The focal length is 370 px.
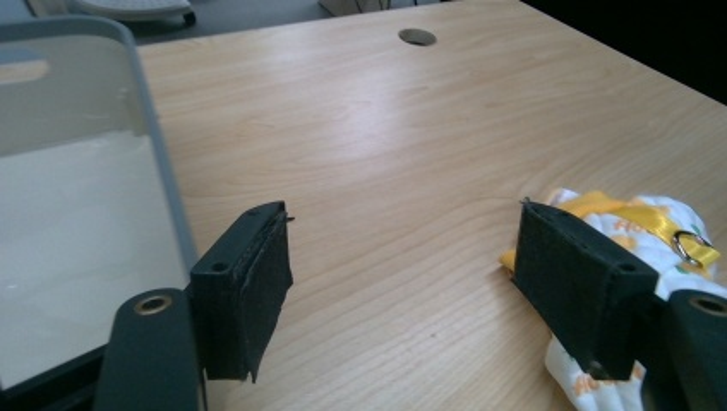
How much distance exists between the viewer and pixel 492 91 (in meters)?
0.399

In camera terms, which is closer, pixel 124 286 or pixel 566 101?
pixel 124 286

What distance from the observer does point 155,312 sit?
0.204 feet

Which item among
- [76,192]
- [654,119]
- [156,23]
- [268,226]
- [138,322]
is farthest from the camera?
[156,23]

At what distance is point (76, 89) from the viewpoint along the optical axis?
26.2 cm

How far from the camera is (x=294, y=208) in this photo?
0.267 metres

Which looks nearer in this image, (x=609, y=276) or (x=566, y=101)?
(x=609, y=276)

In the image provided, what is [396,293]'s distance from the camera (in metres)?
0.229

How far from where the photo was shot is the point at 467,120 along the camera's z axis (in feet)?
1.178

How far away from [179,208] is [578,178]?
1.018 feet

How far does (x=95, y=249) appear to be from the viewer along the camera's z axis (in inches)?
8.97

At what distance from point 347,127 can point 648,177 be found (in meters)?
0.272

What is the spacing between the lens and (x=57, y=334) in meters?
0.194

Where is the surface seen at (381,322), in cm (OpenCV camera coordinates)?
(1.0, 6.8, 21.6)

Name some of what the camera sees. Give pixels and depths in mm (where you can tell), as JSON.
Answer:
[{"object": "metal ring", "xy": [691, 249]}, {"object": "yellow strap", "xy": [640, 213], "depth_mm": 206}]

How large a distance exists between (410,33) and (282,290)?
462mm

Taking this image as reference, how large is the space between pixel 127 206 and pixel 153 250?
4.5 centimetres

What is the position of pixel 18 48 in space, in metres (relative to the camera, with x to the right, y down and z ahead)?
(-0.219, -0.099, 0.234)
